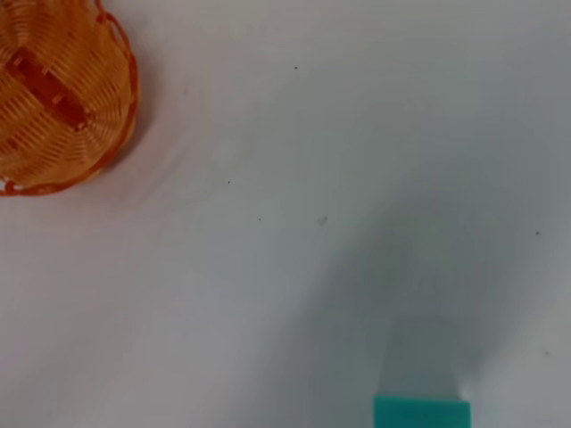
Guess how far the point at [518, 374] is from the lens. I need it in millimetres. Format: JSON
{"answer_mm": 272}
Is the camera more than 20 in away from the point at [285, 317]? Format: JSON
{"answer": false}
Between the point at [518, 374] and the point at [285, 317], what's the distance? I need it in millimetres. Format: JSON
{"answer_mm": 116}
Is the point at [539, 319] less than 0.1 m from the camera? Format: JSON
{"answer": false}
